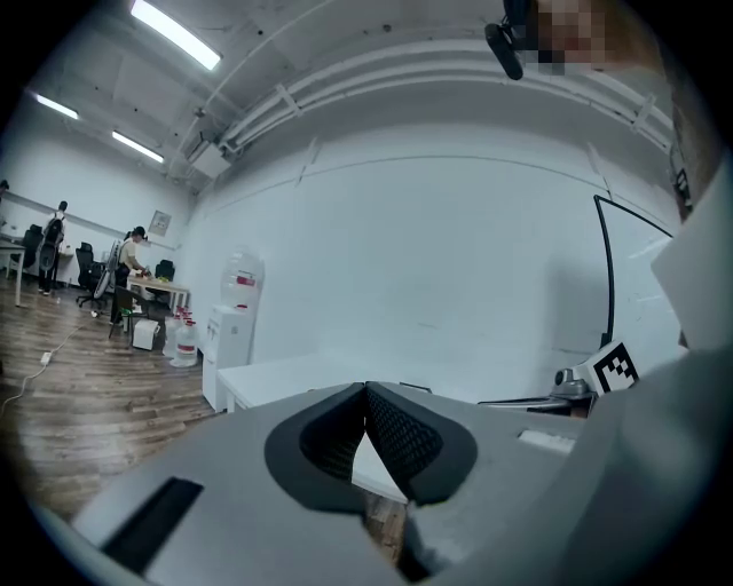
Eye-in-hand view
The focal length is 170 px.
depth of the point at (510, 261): 28.1 inches
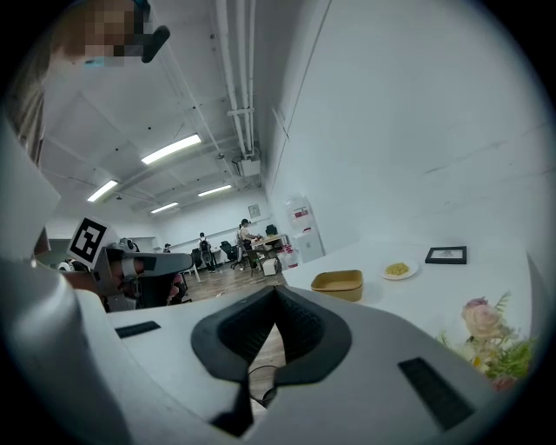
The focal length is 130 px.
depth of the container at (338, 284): 17.4 inches
